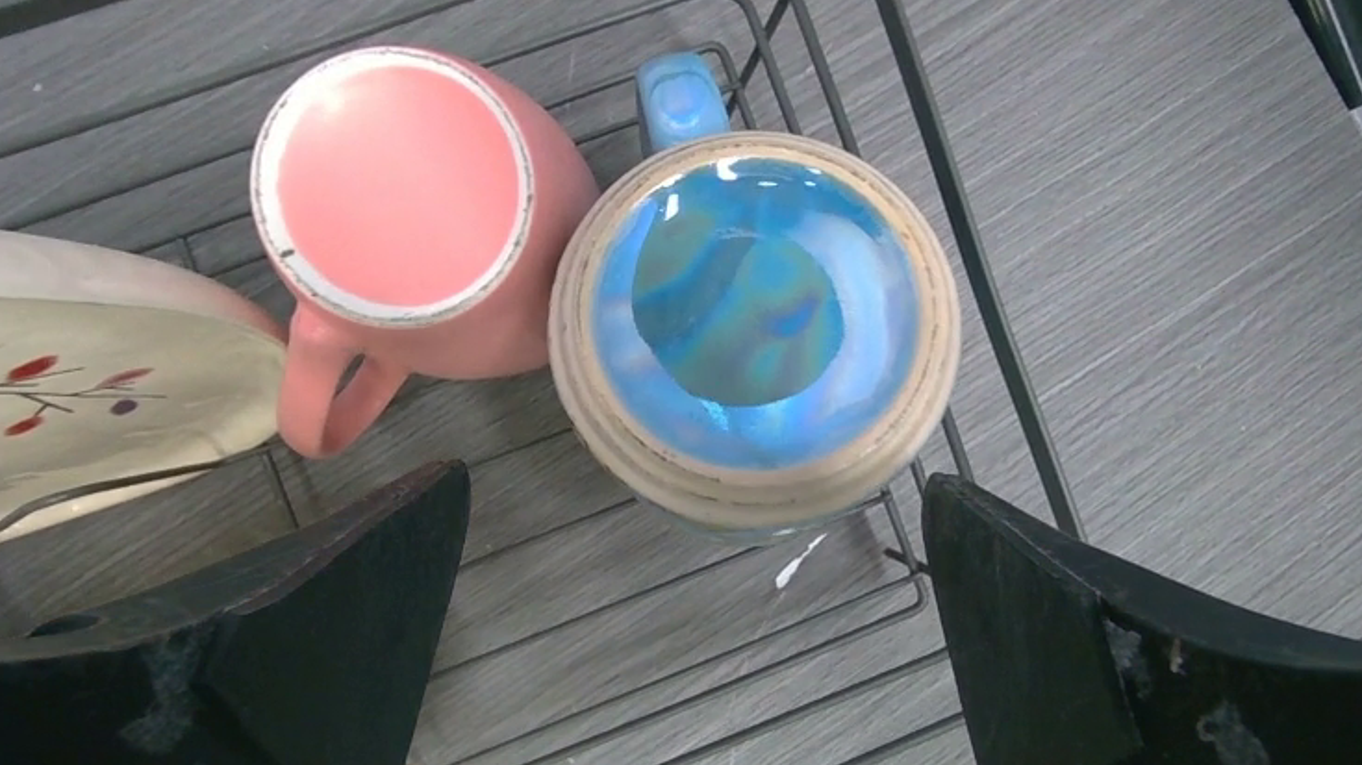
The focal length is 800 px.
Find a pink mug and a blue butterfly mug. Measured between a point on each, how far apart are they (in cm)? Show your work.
Pink mug: at (425, 188), depth ≈ 16.4 cm
Blue butterfly mug: at (756, 313), depth ≈ 15.9 cm
Offset across the image ≈ 7.3 cm
Depth offset = 16.4 - 15.9 = 0.5 cm
Straight-line distance = sqrt(offset across the image^2 + depth offset^2) = sqrt(7.3^2 + 0.5^2) = 7.3 cm
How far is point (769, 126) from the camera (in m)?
0.300
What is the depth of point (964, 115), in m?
0.304
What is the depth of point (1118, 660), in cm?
8.0
